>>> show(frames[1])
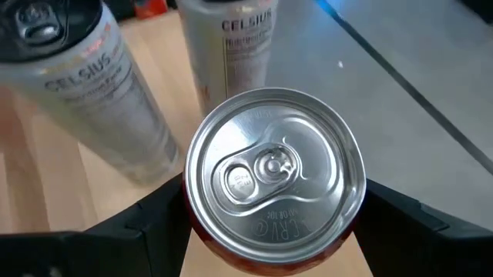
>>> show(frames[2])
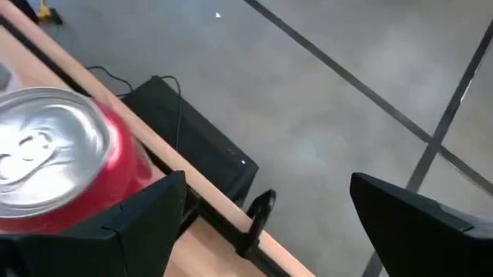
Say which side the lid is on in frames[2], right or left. left
